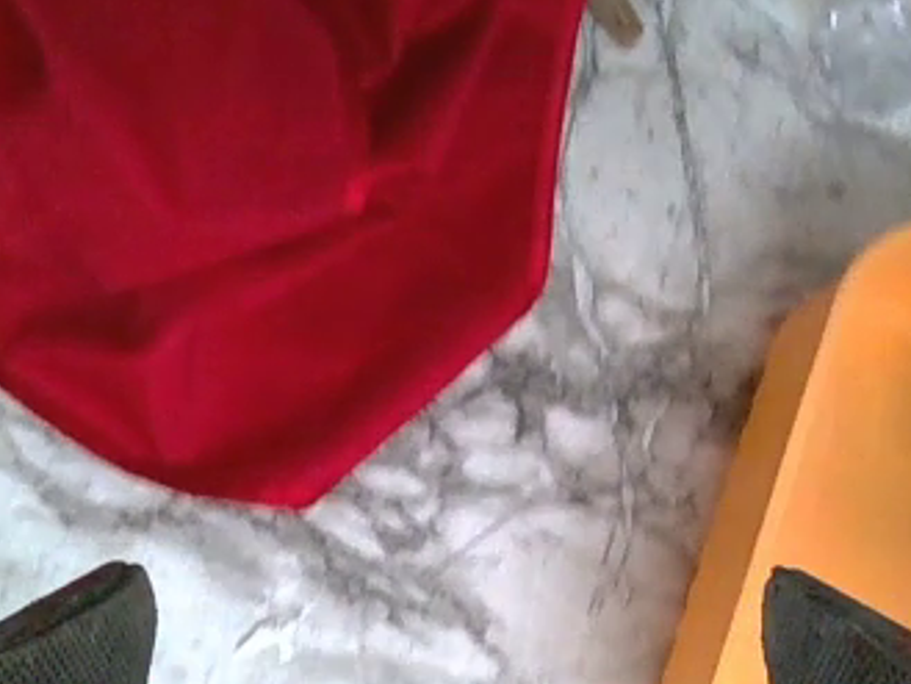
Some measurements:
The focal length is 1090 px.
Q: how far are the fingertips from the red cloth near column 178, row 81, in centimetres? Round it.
21 centimetres
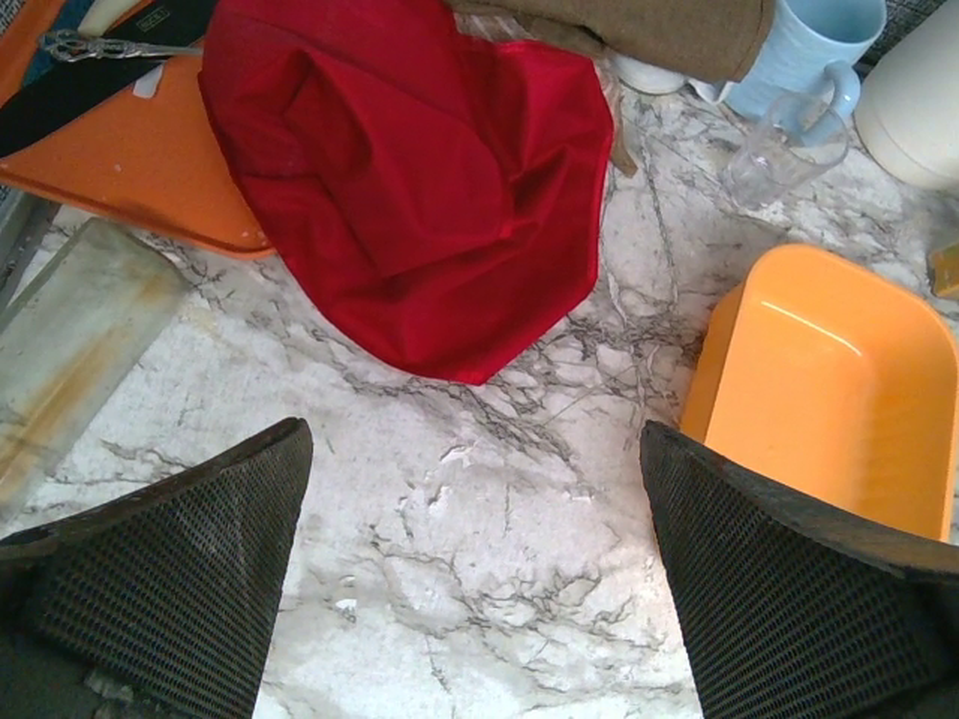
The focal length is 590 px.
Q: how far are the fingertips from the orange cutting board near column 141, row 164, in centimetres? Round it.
35 centimetres
